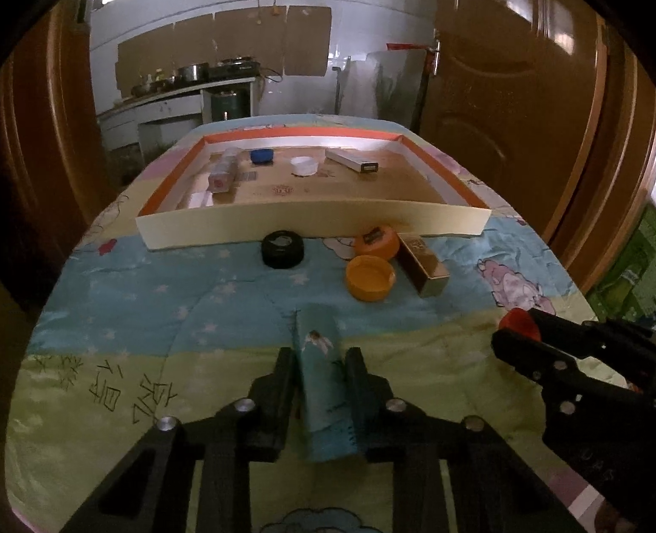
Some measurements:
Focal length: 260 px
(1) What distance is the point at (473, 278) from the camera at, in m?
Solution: 0.178 meters
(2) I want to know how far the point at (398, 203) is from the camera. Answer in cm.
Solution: 18.5 centimeters
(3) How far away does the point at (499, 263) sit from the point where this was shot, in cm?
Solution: 19.7 centimeters
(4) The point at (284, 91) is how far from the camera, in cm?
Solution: 168.4 centimeters
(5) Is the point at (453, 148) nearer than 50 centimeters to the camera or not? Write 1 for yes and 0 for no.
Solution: 0
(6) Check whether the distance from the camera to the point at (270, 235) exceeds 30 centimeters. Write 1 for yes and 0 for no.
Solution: 0
